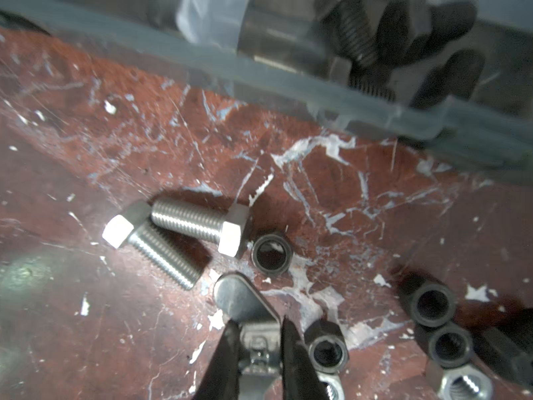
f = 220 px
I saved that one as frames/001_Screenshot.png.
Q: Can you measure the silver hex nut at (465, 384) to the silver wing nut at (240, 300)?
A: Measured point to point, the silver hex nut at (465, 384) and the silver wing nut at (240, 300) are 13.3 centimetres apart.
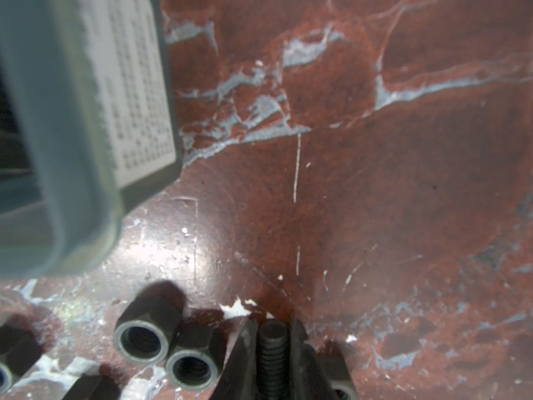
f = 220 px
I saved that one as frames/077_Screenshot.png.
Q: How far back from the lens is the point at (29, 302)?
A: The range from the camera to the point at (29, 302) is 9.4 centimetres.
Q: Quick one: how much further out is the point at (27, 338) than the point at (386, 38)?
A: Relative to the camera, the point at (27, 338) is deeper than the point at (386, 38) by 3.1 centimetres.
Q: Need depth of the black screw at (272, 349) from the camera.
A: The z-distance from the camera to the black screw at (272, 349) is 8.3 centimetres.
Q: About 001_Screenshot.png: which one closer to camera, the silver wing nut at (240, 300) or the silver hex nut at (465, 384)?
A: Between the silver wing nut at (240, 300) and the silver hex nut at (465, 384), the one more in the foreground is the silver wing nut.
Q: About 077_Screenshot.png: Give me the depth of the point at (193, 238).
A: The estimated depth of the point at (193, 238) from the camera is 8.5 centimetres.
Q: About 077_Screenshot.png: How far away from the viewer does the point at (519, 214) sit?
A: The point at (519, 214) sits 8.0 centimetres from the camera.
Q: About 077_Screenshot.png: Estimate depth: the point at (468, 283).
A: The distance from the camera to the point at (468, 283) is 8.8 centimetres.
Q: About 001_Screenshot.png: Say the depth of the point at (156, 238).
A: The camera sees the point at (156, 238) at a depth of 11.3 centimetres.
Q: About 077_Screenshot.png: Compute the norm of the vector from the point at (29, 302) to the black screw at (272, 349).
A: The Euclidean distance from the point at (29, 302) to the black screw at (272, 349) measures 10.2 centimetres.
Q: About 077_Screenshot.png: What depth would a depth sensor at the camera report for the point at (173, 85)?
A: Relative to the camera, the point at (173, 85) sits at a depth of 7.0 centimetres.
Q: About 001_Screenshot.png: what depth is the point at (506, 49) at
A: The point at (506, 49) has a depth from the camera of 10.7 centimetres.
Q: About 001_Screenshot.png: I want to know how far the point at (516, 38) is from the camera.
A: The distance from the camera to the point at (516, 38) is 10.6 centimetres.
